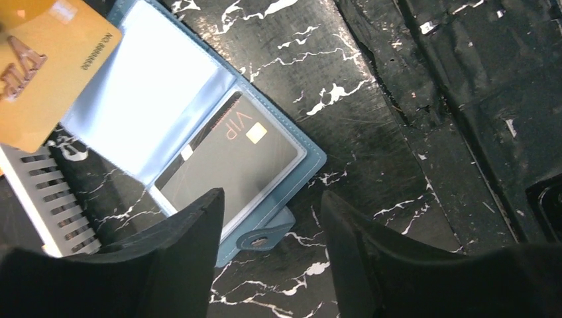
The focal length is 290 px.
After rotating the image a quarter turn to the right, would the orange plastic credit card @ (x=59, y=39) sit above or below the black VIP card @ (x=236, y=156)?

Above

Suppose the image is rotated 180 degrees. Which of the black VIP card @ (x=236, y=156) or the orange plastic credit card @ (x=59, y=39) would end up nearer the top edge?

The black VIP card

Quick one, camera's view: which side of the orange plastic credit card @ (x=59, y=39) is closer to the gripper, right or left?

Right

